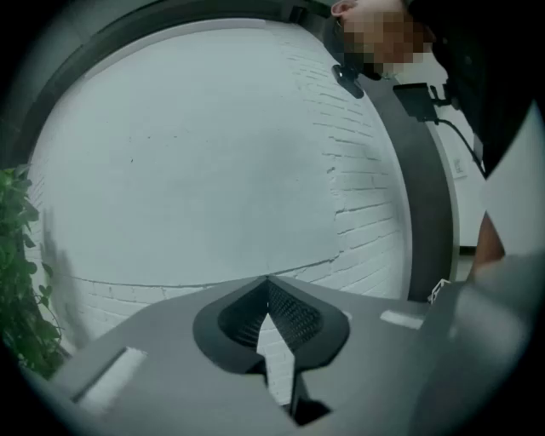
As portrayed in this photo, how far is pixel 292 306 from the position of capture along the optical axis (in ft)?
0.244

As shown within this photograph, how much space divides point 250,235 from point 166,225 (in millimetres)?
229

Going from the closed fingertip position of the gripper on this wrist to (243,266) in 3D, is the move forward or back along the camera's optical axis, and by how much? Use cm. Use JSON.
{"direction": "forward", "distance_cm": 20.4}

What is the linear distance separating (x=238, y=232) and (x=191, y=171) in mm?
208

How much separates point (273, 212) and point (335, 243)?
0.209 metres

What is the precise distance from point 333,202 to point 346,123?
34.8 centimetres

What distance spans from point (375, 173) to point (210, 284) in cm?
68.2

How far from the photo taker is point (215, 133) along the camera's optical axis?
0.312m

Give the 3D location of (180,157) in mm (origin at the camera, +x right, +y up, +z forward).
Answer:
(-253, 164, 295)

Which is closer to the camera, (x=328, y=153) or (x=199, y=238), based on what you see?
(x=199, y=238)

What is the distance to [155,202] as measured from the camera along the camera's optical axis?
11.01 inches

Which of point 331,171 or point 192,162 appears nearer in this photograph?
point 192,162

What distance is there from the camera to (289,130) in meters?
0.352

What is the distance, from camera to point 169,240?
284 mm

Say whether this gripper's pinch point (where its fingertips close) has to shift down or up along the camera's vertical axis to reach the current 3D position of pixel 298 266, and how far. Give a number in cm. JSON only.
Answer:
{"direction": "down", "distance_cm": 8.6}

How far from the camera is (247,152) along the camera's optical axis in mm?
327

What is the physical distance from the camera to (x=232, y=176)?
1.041ft

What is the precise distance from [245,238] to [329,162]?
13.61 inches

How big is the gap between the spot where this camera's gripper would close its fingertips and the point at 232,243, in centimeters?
23.0

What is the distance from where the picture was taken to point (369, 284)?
382 millimetres

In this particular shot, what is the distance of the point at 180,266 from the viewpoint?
0.938ft

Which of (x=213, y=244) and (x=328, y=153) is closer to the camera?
(x=213, y=244)

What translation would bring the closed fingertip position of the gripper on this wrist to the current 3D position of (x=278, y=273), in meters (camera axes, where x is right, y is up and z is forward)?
(0.010, -0.100, 0.219)

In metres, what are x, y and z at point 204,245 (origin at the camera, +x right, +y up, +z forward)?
(-0.171, -0.073, 0.300)

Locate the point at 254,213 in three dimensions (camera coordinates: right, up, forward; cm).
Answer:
(-4.6, 0.9, 32.4)
